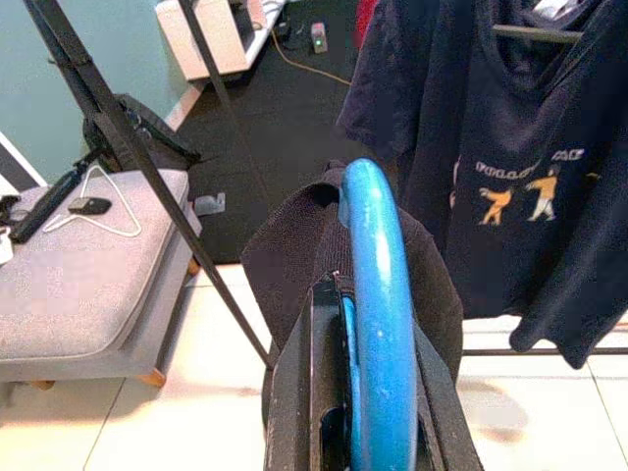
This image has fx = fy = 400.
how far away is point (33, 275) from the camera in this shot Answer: about 85.9cm
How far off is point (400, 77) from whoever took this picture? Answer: about 44.0cm
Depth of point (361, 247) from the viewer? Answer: about 6.9cm
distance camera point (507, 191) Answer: about 46.4cm
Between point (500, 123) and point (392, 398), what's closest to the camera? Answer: point (392, 398)
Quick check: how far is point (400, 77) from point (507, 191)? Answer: about 18.3cm
